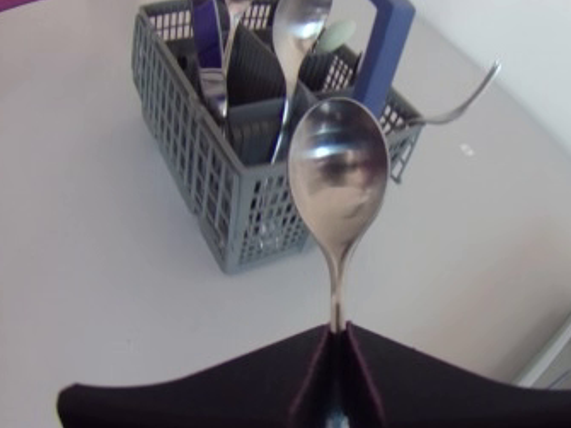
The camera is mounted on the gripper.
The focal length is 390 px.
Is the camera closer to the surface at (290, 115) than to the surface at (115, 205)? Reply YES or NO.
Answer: YES
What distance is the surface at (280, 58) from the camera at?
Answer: Approx. 9.7 inches
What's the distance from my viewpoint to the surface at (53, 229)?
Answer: Approx. 11.0 inches
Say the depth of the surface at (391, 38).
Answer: Approx. 6.7 inches
